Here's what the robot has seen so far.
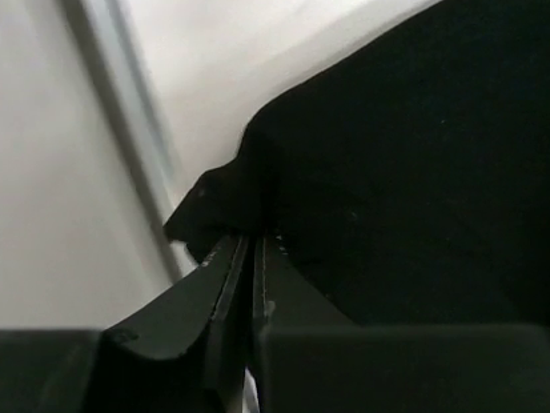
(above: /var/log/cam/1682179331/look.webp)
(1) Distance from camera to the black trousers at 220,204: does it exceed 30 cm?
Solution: no
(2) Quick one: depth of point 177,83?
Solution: 14.7 cm
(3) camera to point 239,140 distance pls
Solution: 15.0 cm
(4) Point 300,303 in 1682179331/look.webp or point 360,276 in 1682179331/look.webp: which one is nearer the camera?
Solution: point 300,303 in 1682179331/look.webp
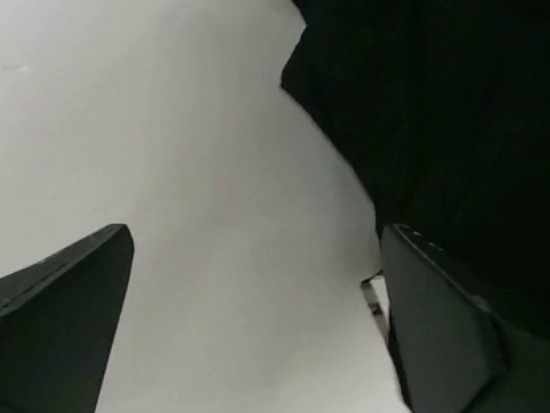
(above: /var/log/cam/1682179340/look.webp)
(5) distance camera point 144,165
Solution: 26.0 cm
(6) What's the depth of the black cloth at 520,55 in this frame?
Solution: 21.0 cm
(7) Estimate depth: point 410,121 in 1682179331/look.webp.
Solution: 14.7 cm
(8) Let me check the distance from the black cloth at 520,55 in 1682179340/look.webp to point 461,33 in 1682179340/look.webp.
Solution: 2.8 cm
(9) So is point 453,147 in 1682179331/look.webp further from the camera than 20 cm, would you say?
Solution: no
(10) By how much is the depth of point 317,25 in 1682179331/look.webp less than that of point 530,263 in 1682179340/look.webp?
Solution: 10.8 cm
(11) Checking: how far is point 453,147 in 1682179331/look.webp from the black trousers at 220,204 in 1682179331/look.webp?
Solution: 6.9 cm
